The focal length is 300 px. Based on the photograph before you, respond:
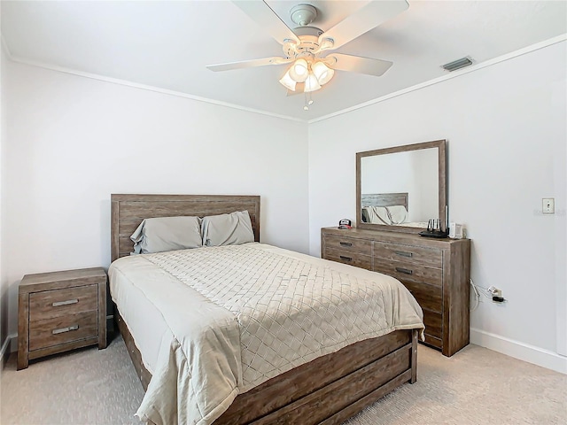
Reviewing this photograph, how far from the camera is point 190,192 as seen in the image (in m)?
3.52

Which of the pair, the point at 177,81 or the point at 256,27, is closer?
the point at 256,27

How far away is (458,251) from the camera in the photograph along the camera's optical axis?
255 cm

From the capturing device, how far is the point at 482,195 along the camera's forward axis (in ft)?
8.74

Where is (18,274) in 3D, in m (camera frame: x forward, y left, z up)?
(2.59, 2.29, -0.54)

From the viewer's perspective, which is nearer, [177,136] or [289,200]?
[177,136]

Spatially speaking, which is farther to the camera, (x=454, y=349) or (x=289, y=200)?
(x=289, y=200)

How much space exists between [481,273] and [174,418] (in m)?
2.65

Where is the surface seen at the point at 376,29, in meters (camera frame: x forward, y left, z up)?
(2.08, -0.65, 1.27)

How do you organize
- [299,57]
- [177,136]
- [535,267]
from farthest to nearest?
[177,136]
[535,267]
[299,57]

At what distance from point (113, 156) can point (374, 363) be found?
2978 mm

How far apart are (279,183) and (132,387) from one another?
294 cm

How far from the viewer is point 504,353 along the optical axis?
2.50 metres

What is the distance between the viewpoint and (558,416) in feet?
5.75

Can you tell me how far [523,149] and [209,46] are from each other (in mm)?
2641

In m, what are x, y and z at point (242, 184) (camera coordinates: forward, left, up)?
(3.93, 0.54, 0.37)

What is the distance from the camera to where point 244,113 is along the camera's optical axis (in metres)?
3.93

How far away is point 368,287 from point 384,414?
0.74 m

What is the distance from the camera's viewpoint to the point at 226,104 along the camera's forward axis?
12.2ft

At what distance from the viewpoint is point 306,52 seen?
1.93m

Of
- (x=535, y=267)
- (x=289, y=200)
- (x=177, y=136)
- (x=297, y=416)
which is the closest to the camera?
(x=297, y=416)

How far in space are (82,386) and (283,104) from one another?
11.0ft

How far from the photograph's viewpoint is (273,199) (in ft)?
13.9
